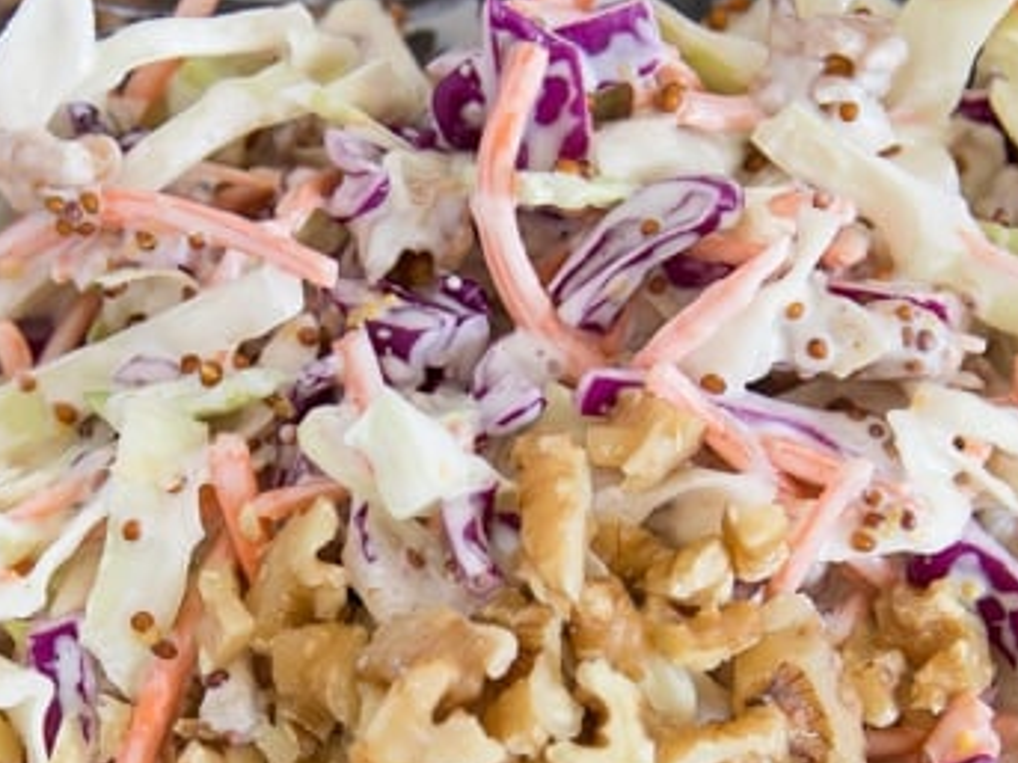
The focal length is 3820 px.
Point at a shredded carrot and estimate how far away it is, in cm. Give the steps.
Position in the image: (503, 209)
Edge pixels: (509, 48), (568, 369)
Apparent size = sqrt((568 - 509)**2 + (369 - 48)**2) = 326 px
Real size ~ 3.5 cm
Depth = focal length * real size / apparent size = 3820 * 3.5 / 326 = 41.0 cm
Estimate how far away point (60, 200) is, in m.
0.422
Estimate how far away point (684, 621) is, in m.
0.396
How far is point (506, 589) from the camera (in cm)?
40.2
